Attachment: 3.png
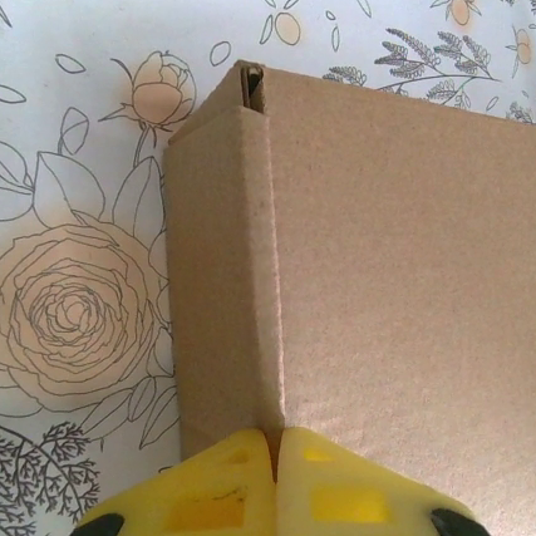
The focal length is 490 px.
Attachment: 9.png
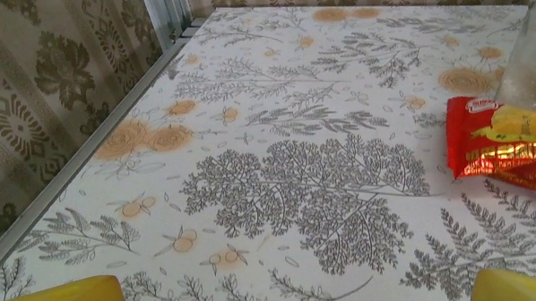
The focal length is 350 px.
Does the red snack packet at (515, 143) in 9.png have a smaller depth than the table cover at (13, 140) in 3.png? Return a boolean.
false
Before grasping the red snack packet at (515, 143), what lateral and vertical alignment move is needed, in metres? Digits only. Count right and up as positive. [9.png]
(0.117, 0.001)
